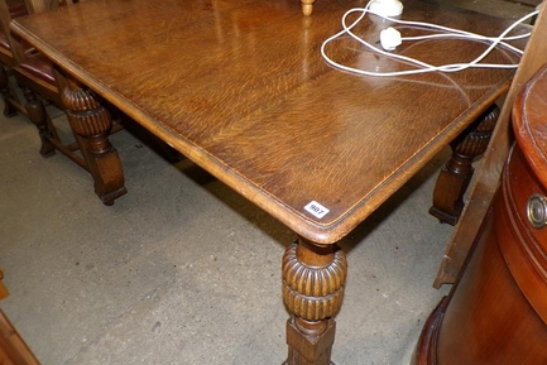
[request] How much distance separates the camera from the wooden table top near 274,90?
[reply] 76.2 inches.
